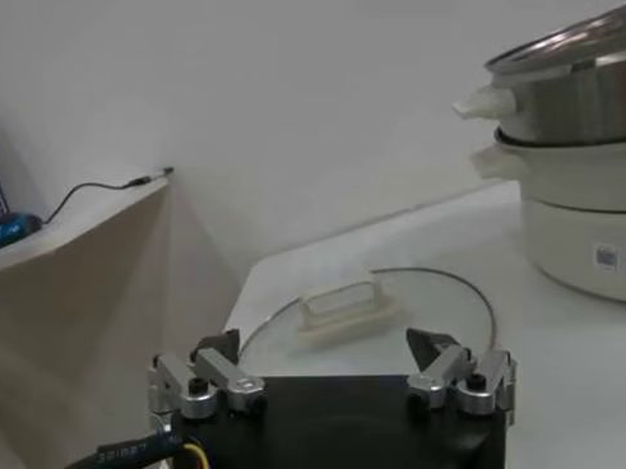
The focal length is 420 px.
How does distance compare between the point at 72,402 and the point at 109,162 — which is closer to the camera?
the point at 109,162

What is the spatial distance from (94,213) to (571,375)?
57.0 centimetres

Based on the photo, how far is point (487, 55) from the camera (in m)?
0.668

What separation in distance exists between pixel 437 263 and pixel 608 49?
1.012 ft

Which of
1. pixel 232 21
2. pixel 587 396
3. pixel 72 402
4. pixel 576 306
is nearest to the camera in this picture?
pixel 587 396

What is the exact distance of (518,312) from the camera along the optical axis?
15.77 inches

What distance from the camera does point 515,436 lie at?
0.933ft

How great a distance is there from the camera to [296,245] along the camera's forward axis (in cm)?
78.8

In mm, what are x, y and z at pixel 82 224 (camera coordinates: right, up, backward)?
(-291, 12, -517)

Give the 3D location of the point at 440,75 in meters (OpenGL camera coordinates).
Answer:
(0.203, 0.253, -0.681)

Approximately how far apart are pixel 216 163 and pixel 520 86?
0.528m

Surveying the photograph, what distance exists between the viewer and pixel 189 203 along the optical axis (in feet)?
2.542

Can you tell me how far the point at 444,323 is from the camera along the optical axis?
16.69 inches

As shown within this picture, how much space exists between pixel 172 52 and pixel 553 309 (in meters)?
0.662

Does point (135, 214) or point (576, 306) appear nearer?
point (576, 306)

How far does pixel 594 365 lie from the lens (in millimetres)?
316

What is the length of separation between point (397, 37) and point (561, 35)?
0.254 m

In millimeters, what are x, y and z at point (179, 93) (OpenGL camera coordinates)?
(-230, 241, -715)

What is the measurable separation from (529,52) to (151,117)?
0.584 meters

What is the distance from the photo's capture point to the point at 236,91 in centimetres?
70.8

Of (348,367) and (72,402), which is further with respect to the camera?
(72,402)

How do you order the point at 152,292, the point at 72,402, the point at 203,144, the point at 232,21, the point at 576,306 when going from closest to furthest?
the point at 576,306, the point at 232,21, the point at 203,144, the point at 152,292, the point at 72,402

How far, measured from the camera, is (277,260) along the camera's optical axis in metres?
0.750
